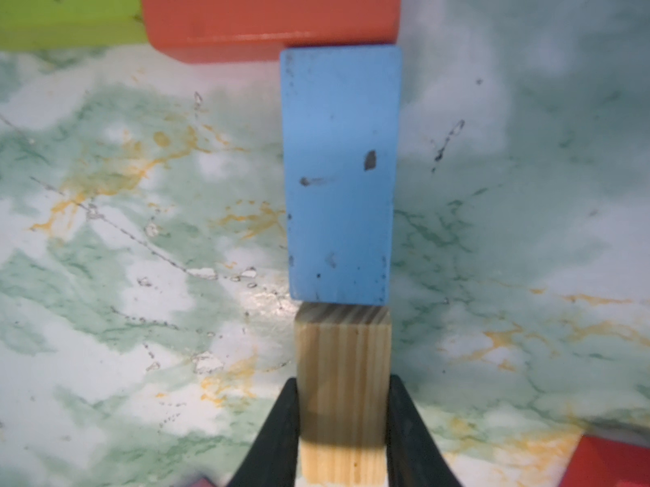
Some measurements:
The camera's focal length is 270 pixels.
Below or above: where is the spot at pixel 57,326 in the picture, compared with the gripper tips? The spot at pixel 57,326 appears above the gripper tips in the picture.
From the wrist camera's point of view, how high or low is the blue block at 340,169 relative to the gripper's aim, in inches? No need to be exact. Up 3 inches.
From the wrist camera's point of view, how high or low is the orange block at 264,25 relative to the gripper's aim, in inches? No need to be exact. Up 4 inches.
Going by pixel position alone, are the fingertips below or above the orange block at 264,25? The fingertips appear below the orange block at 264,25 in the photo.
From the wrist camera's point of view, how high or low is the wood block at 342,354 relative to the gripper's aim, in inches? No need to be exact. Up 1 inch.
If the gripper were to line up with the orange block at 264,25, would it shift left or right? Left.
